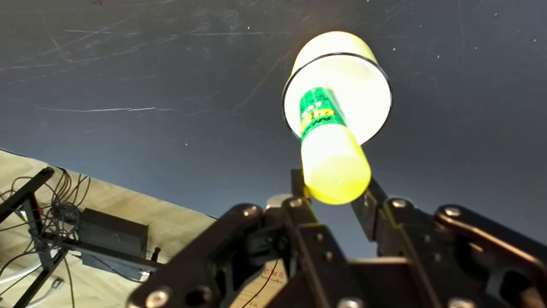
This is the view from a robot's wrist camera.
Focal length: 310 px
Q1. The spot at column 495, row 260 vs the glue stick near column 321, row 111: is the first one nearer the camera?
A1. yep

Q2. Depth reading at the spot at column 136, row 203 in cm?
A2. 167.6

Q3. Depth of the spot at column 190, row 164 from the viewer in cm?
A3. 45.6

